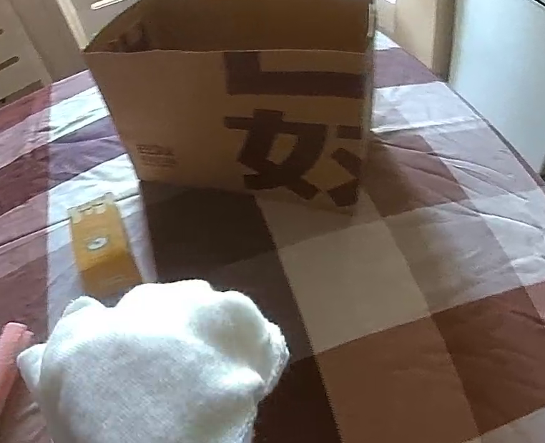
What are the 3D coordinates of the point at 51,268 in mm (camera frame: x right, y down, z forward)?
(-214, 39, 389)

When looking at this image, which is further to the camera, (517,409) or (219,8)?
(219,8)

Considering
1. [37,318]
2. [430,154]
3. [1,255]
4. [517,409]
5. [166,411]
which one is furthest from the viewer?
[430,154]

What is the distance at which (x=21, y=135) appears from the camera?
558 millimetres

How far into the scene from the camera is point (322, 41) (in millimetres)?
422

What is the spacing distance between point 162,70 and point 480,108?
1694mm

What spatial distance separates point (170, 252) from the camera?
0.390 meters

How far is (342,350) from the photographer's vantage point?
12.65 inches

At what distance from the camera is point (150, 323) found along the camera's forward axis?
10.2 centimetres

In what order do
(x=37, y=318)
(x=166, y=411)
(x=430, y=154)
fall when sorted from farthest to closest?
1. (x=430, y=154)
2. (x=37, y=318)
3. (x=166, y=411)

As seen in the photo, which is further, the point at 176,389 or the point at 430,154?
the point at 430,154

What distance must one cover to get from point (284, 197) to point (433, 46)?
5.543ft

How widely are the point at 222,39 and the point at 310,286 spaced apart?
0.276m

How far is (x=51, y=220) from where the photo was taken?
0.433 meters

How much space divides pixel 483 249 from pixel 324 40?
0.244 m

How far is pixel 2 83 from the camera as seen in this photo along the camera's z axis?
1.115 m

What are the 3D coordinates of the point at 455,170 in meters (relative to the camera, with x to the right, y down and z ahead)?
(0.199, -0.065, 0.450)

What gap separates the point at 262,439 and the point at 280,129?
0.231m

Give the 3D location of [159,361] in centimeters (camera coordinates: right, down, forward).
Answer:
(-2.6, 3.2, 9.5)

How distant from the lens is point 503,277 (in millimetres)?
362

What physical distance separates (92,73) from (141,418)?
338 mm

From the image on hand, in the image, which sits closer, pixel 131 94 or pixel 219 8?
pixel 131 94

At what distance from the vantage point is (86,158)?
0.497m
